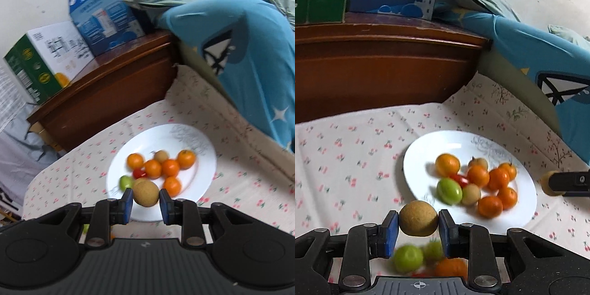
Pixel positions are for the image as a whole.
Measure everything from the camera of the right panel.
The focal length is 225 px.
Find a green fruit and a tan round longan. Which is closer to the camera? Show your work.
Green fruit: pixel (449, 190), depth ≈ 26.5 cm
Tan round longan: pixel (418, 218), depth ≈ 13.9 cm
Depths: 13.9 < 26.5
Closer to the camera: tan round longan
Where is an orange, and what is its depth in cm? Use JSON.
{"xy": [452, 267], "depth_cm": 19.0}
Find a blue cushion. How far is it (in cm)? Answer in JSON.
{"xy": [570, 80], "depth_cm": 28.5}
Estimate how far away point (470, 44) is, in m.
0.407
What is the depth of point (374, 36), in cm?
32.5
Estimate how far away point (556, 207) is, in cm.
30.6
